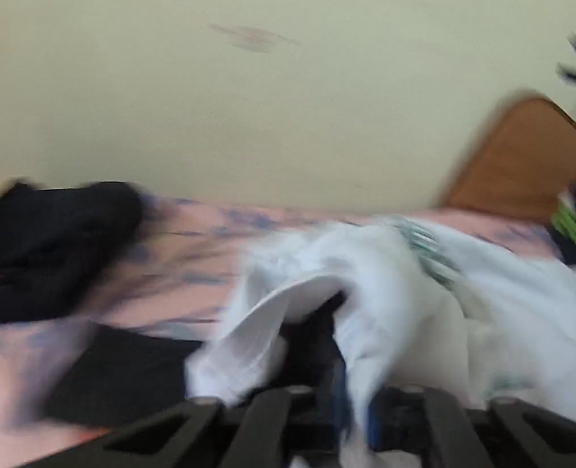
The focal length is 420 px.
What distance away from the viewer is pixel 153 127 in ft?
1.678

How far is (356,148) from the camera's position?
20.80 inches

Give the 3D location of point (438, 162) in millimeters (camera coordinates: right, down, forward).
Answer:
(198, -98, 537)

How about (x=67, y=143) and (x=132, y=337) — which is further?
(x=67, y=143)

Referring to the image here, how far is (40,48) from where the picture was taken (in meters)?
0.457

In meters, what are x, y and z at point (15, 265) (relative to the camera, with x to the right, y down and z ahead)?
(-0.245, 0.022, 0.320)

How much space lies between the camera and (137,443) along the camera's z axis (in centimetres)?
7.8

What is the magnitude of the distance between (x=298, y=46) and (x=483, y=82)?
0.800 feet

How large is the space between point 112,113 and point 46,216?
0.201 meters

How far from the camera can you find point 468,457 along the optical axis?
0.206 feet

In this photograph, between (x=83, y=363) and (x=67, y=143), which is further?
(x=67, y=143)

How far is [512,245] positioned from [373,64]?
281 millimetres

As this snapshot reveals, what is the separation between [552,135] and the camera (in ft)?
1.641

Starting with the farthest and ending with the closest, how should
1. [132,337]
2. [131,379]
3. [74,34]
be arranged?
[74,34] > [132,337] > [131,379]

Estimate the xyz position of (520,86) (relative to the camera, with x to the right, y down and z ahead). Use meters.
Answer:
(0.307, -0.210, 0.490)

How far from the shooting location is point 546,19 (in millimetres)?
448

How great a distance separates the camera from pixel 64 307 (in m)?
0.303

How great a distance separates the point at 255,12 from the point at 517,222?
45.2 centimetres

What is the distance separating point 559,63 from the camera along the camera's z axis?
0.473 metres

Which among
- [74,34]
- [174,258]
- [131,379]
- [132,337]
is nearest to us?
[131,379]

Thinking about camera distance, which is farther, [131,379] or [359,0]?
[359,0]

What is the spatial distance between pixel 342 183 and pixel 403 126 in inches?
4.31

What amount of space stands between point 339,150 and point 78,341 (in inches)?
15.09
